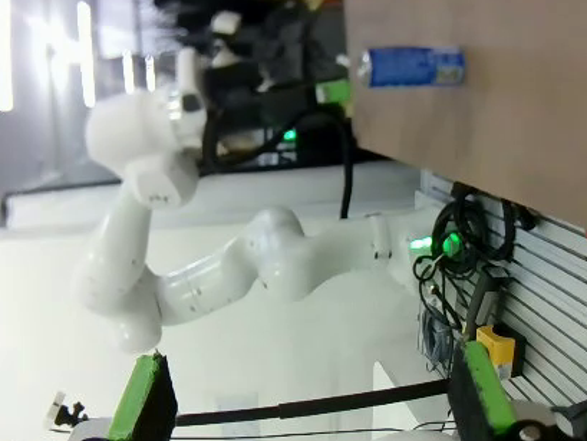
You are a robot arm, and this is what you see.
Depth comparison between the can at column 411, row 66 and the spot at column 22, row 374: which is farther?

The spot at column 22, row 374

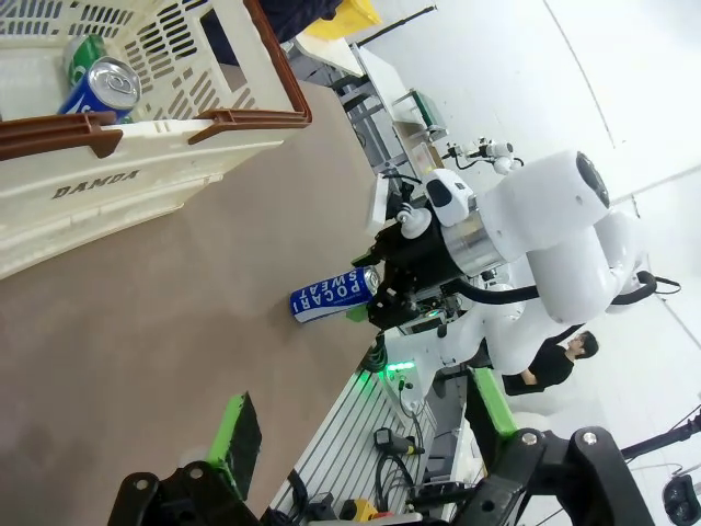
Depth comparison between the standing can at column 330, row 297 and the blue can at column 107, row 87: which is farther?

The standing can

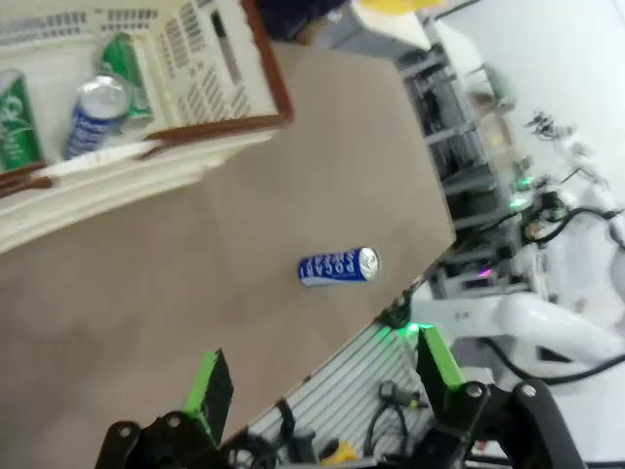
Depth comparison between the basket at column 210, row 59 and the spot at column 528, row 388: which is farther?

The basket at column 210, row 59

